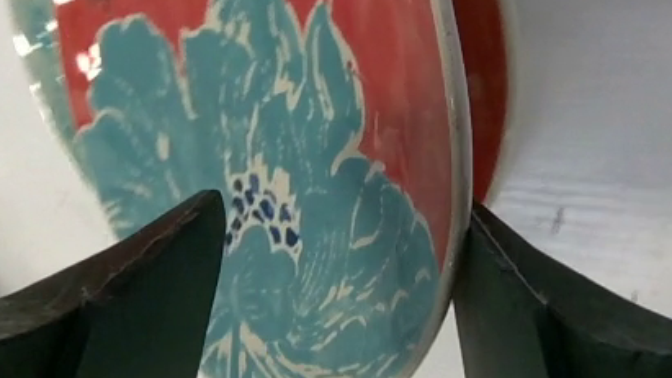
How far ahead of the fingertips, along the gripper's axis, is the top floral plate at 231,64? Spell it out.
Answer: sixty millimetres
